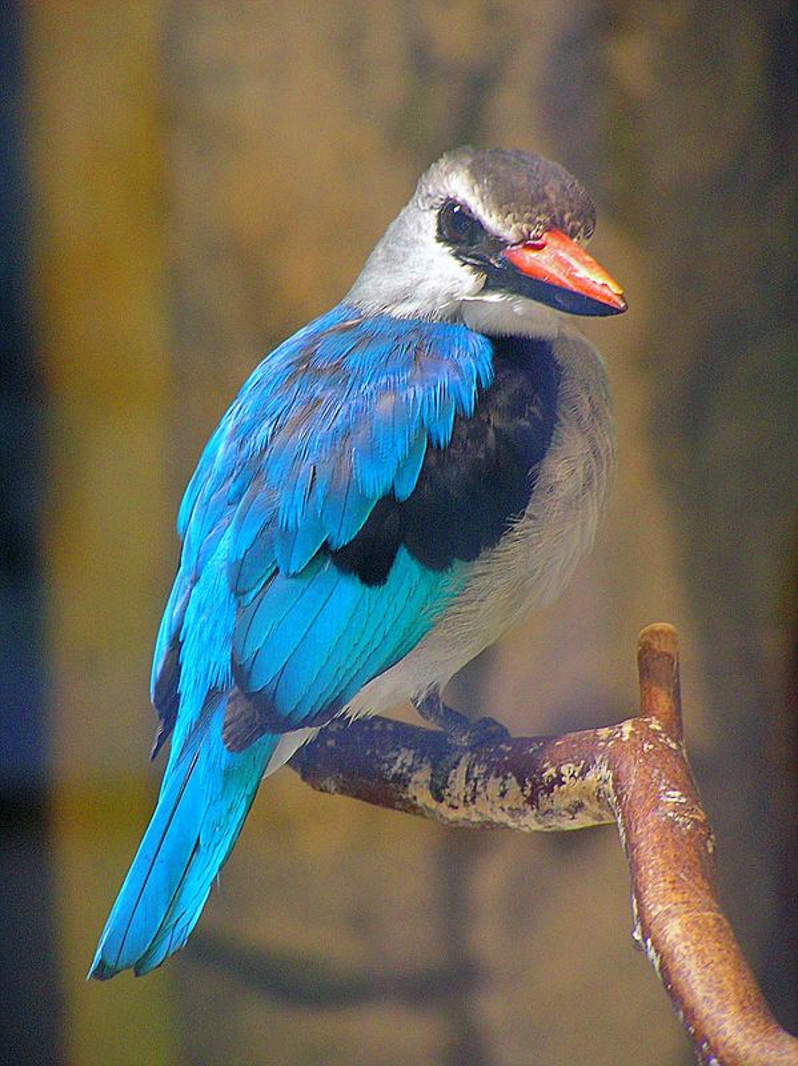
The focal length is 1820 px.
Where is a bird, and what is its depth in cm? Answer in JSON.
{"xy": [376, 507], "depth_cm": 38.7}
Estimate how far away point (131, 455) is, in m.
0.454
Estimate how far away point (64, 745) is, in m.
0.446
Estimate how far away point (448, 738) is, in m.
0.423
